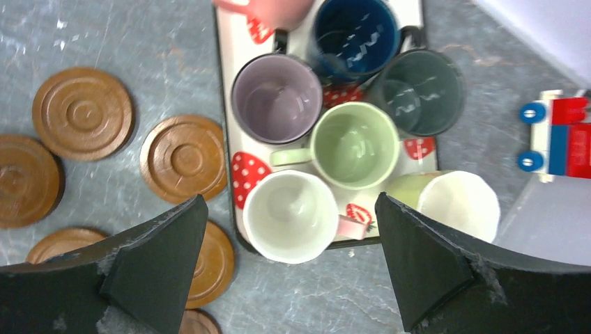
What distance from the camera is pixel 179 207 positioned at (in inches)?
4.82

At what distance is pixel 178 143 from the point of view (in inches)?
14.21

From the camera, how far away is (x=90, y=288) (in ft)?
0.212

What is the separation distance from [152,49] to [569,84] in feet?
1.851

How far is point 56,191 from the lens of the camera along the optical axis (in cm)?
34.6

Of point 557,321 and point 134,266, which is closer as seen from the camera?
point 557,321

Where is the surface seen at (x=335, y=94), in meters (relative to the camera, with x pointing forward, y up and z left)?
(0.383, 0.093, -0.053)

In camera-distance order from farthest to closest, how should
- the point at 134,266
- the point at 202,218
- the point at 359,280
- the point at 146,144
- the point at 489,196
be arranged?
the point at 359,280 > the point at 146,144 > the point at 489,196 > the point at 202,218 > the point at 134,266

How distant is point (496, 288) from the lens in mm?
61

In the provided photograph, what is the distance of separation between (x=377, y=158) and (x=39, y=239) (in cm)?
40.4

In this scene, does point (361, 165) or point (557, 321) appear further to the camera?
point (361, 165)

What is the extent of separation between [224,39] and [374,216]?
0.958 ft

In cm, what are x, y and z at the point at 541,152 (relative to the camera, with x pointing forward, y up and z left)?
(39.0, 2.1, -32.4)

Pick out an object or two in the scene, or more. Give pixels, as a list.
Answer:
- strawberry tray (226, 83)

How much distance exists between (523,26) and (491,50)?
2.26 inches

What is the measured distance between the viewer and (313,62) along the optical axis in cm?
33.2

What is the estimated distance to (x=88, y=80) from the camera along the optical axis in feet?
1.145

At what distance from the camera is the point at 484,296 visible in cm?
6.5
